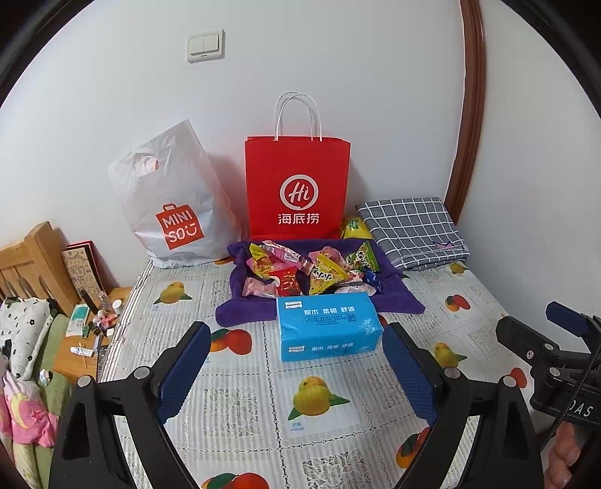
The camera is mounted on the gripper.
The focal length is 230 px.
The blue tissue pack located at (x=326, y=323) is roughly 10 centimetres across.
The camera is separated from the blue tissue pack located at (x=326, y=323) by 32 centimetres.
